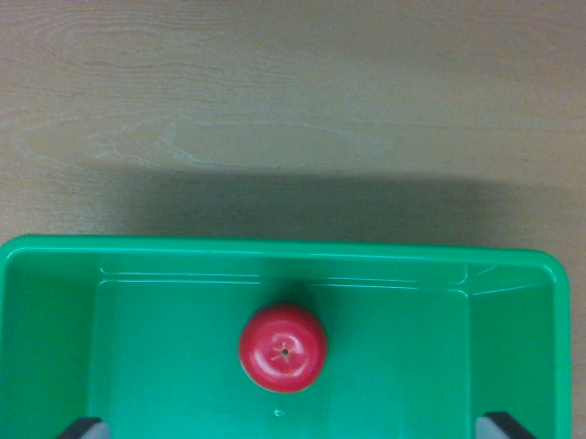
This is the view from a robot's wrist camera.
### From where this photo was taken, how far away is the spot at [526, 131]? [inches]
Its depth is about 21.0 inches.

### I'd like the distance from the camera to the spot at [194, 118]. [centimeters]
Depth: 53.3 centimeters.

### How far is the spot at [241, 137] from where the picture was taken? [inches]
That's 20.9 inches.

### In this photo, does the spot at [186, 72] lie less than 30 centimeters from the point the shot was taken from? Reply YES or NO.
NO

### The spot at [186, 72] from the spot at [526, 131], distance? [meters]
It's about 0.328 meters.

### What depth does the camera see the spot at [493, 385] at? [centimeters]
Around 47.1 centimeters.

